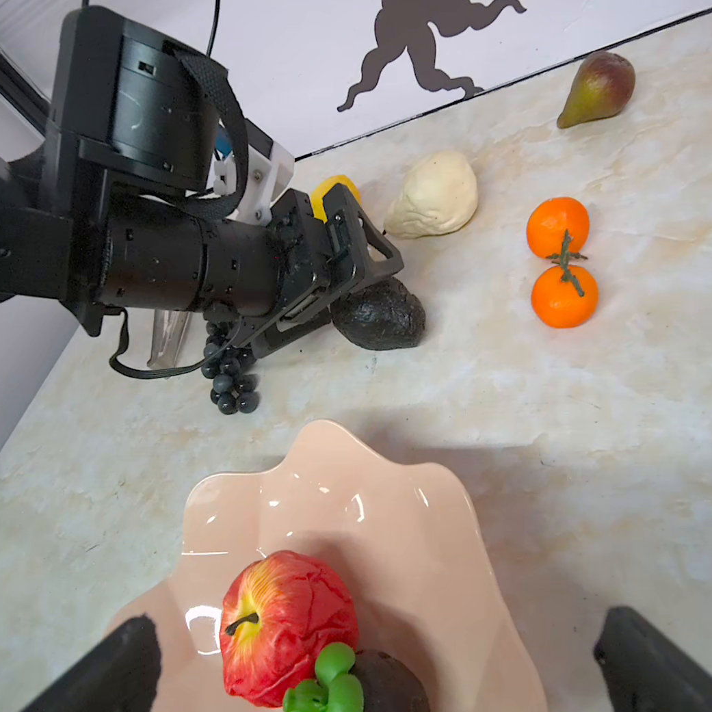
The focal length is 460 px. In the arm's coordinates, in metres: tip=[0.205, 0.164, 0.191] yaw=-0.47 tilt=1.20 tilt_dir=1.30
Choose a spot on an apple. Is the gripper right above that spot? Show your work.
Apple: pixel (289, 611)
Spot straight below the gripper: (517, 697)
Error right in the picture ≈ -0.102 m
Error up in the picture ≈ 0.038 m
Picture right, in the arm's axes = (cos(yaw), sin(yaw)) = (cos(-0.47), sin(-0.47)) = (0.892, -0.453)
Picture up, in the arm's axes = (-sin(yaw), cos(yaw)) = (0.453, 0.892)
Move = error right × picture right + error up × picture up = -0.102 × (0.892, -0.453) + 0.038 × (0.453, 0.892) = (-0.074, 0.080) m
New position = tip + move = (0.205, 0.164) + (-0.074, 0.080) = (0.131, 0.244) m
Length of the move = √((-0.074)² + 0.080²) = 0.109 m
Lined up (within 0.02 m)? 0.109 ≥ 0.02, so no
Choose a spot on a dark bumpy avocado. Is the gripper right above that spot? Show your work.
Dark bumpy avocado: pixel (376, 315)
Spot straight below the gripper: (517, 697)
Error right in the picture ≈ -0.062 m
Error up in the picture ≈ 0.235 m
Picture right, in the arm's axes = (cos(yaw), sin(yaw)) = (cos(-0.47), sin(-0.47)) = (0.892, -0.453)
Picture up, in the arm's axes = (-sin(yaw), cos(yaw)) = (0.453, 0.892)
Move = error right × picture right + error up × picture up = -0.062 × (0.892, -0.453) + 0.235 × (0.453, 0.892) = (0.051, 0.238) m
New position = tip + move = (0.205, 0.164) + (0.051, 0.238) = (0.256, 0.402) m
Length of the move = √(0.051² + 0.238²) = 0.243 m
Lined up (within 0.02 m)? 0.243 ≥ 0.02, so no
